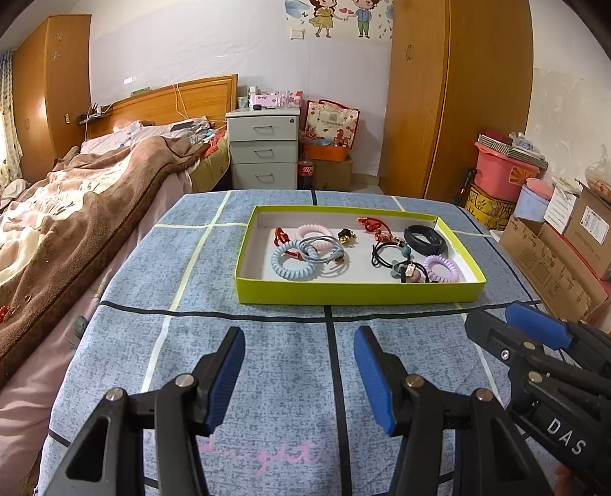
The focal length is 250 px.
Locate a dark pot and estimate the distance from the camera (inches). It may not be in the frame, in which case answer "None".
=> None
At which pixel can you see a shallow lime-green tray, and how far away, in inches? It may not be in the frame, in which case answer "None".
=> column 358, row 291, 9 in
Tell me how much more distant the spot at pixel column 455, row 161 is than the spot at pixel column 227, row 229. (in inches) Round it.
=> 25
